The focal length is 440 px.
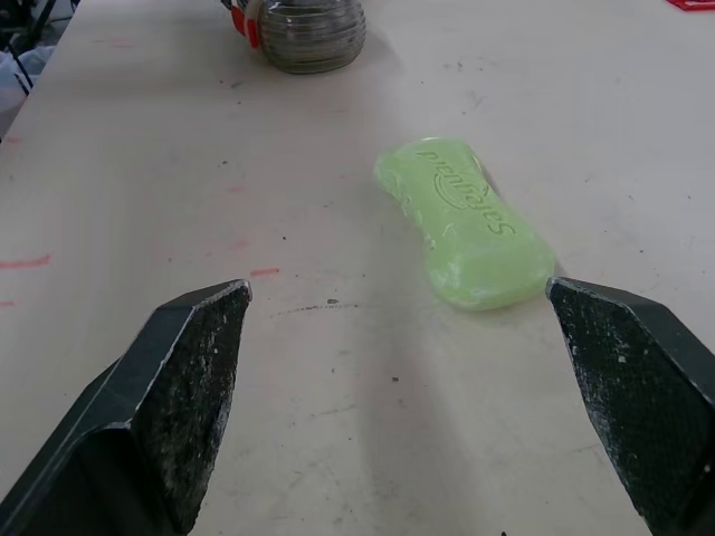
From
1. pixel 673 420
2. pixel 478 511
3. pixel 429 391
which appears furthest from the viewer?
pixel 429 391

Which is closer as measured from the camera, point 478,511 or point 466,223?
point 478,511

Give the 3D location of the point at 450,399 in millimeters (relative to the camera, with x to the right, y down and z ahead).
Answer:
(33, 47, 156)

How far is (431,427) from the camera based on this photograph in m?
0.149

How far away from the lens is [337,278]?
19.1 cm

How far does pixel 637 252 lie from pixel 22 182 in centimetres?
31.1

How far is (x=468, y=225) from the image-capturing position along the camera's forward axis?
0.171 metres

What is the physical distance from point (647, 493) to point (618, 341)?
0.96 inches

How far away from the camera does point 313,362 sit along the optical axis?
0.164 m

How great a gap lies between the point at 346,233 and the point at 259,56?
19.7cm

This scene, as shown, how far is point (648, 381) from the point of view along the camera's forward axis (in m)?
0.068

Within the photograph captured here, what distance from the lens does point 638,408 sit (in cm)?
7.1

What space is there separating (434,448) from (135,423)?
11.1 centimetres

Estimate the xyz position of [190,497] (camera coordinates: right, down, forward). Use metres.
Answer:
(-0.027, 0.037, 0.069)

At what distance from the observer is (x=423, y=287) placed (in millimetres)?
189

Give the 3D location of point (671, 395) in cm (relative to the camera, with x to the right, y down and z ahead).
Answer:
(4.6, 1.9, 6.4)

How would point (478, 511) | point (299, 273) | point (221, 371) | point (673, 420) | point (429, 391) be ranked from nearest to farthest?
1. point (673, 420)
2. point (221, 371)
3. point (478, 511)
4. point (429, 391)
5. point (299, 273)

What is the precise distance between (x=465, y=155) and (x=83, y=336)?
0.179 metres

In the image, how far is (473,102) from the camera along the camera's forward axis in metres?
0.278

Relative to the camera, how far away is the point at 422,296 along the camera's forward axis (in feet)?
0.610

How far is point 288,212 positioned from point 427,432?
12.3 cm

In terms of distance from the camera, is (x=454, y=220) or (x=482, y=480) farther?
(x=454, y=220)

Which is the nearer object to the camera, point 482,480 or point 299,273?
point 482,480
